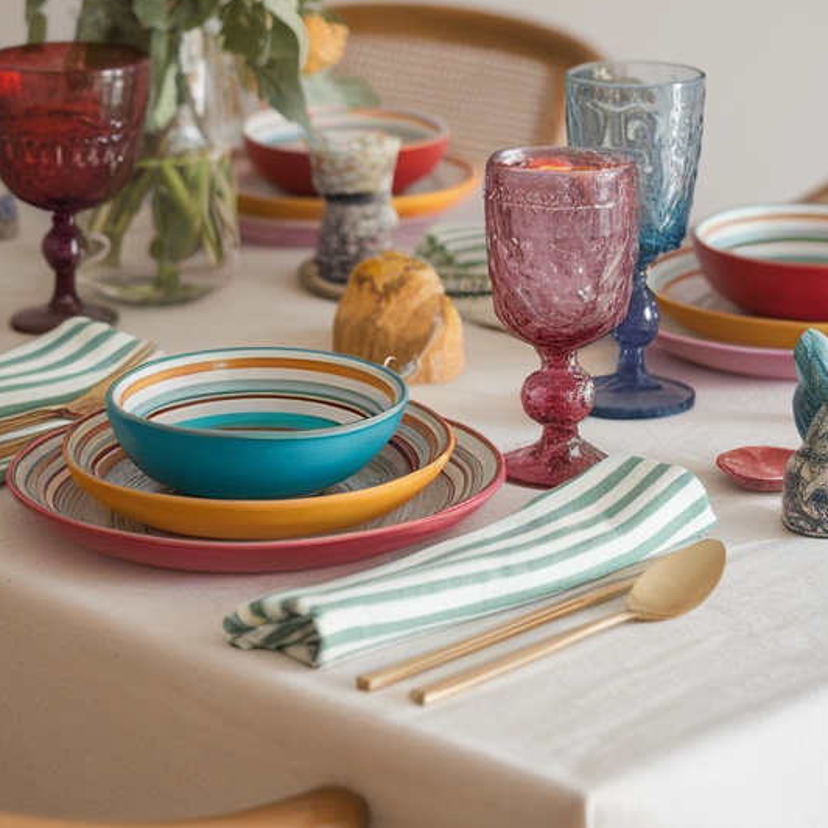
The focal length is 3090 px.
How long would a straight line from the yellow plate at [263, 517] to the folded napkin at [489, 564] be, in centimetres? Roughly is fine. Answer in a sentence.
As the crow flies, the yellow plate at [263, 517] to the folded napkin at [489, 564] is 12 cm.
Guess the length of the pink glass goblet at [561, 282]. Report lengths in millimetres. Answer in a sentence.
The estimated length of the pink glass goblet at [561, 282] is 169 mm.
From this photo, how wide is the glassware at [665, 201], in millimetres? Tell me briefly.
The glassware at [665, 201] measures 73 mm across.
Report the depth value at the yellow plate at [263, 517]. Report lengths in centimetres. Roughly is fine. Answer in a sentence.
In this image, the depth of the yellow plate at [263, 517] is roughly 146 cm.
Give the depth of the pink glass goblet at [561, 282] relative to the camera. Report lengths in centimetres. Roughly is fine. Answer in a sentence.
The camera sees the pink glass goblet at [561, 282] at a depth of 155 cm.
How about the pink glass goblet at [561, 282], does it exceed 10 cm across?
no
